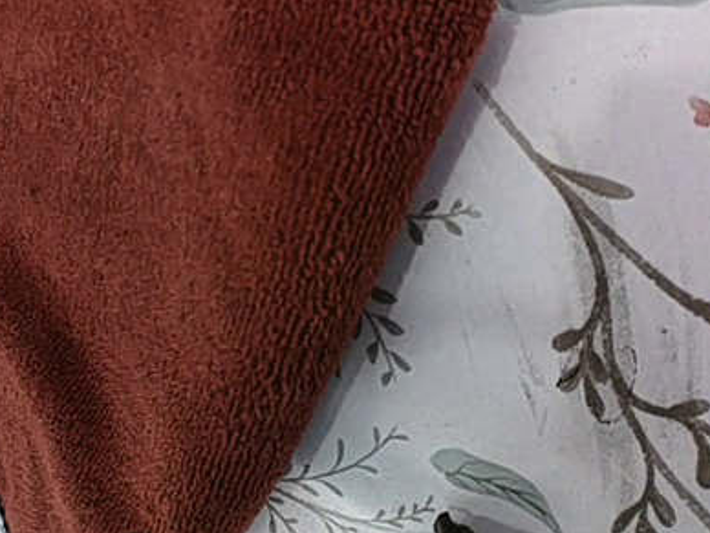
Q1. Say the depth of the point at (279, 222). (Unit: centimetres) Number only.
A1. 9.2

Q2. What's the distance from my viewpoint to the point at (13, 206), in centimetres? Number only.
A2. 12.0

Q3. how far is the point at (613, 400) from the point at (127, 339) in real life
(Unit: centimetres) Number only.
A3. 8.5

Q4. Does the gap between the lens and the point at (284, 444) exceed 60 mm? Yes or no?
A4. yes

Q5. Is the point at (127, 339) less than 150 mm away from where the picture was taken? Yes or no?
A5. yes

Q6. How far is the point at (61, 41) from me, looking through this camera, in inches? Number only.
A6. 4.2

